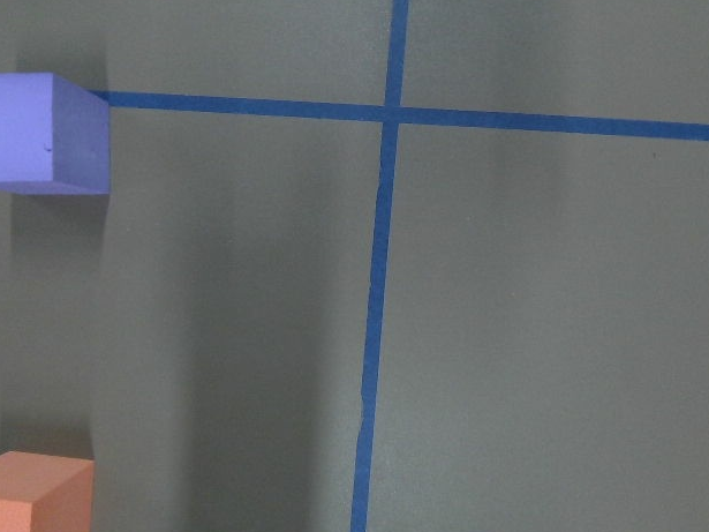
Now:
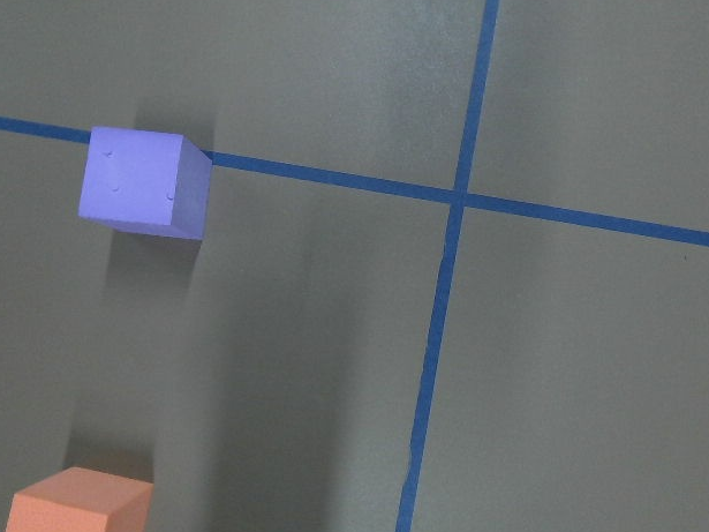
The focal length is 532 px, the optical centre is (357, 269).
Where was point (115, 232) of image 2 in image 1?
[14, 196]
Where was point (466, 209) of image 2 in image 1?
[401, 126]
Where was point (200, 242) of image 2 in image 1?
[107, 197]
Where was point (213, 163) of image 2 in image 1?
[110, 104]
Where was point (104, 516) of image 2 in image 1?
[27, 504]
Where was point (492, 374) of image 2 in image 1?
[445, 308]
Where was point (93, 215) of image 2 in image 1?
out of view
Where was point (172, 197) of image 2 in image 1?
[50, 148]
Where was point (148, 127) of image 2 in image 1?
[32, 71]
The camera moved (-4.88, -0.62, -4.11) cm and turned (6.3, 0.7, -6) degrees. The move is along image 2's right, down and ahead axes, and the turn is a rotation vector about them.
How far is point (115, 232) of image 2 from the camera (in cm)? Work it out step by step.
In image 1: (14, 196)
Lens distortion: small
With the camera's turn undone = (14, 196) rotated by (-6.3, -0.7, 6) degrees = (16, 219)
Parallax in x = 16 - 115 = -99 px
Pixels from centre = 16 - 357 = -341 px
Depth = (focal length × move right - pixels from centre × move ahead) / parallax = (532 × (-4.88) - (-341) × (-4.11)) / (-99) = (-2596.16 - 1401.51) / (-99) = -3997.67 / (-99) = 40.4 cm
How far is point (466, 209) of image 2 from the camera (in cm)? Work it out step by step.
In image 1: (401, 126)
Lens distortion: small
With the camera's turn undone = (401, 126) rotated by (-6.3, -0.7, 6) degrees = (405, 192)
Parallax in x = 405 - 466 = -61 px
Pixels from centre = 405 - 357 = 48 px
Depth = (focal length × move right - pixels from centre × move ahead) / parallax = (532 × (-4.88) - 48 × (-4.11)) / (-61) = (-2596.16 - (-197.28)) / (-61) = -2398.88 / (-61) = 39.3 cm
